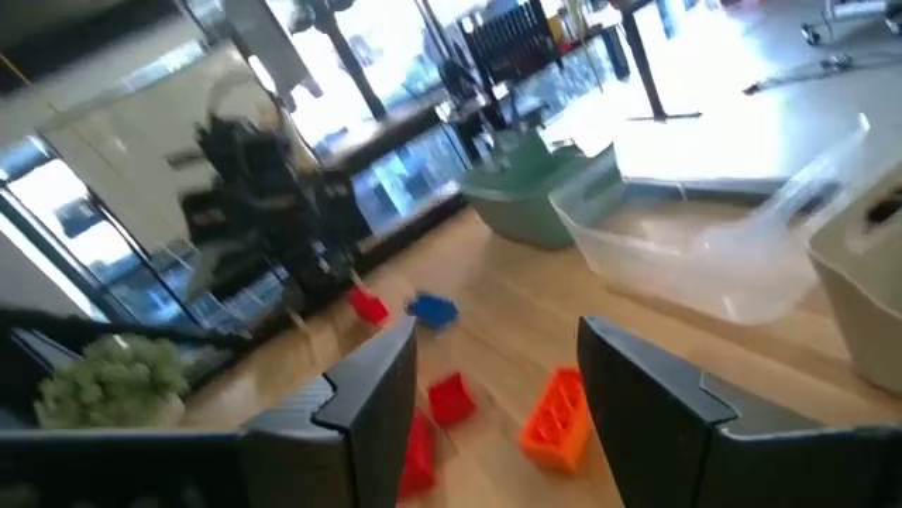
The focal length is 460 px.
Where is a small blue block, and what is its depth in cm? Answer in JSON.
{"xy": [433, 309], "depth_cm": 48.9}
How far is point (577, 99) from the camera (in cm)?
355.6
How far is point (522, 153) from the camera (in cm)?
65.3
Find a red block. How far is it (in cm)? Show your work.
Pixel: (453, 404)
Endpoints: (439, 382), (458, 420)
Span in pixels = √((458 - 439)² + (420 - 382)²) = 42 px
Real span ≈ 3.3 cm
Distance from the camera = focal length × real span / span in pixels = 460 × 3.3 / 42 = 36.1 cm
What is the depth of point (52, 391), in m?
0.514
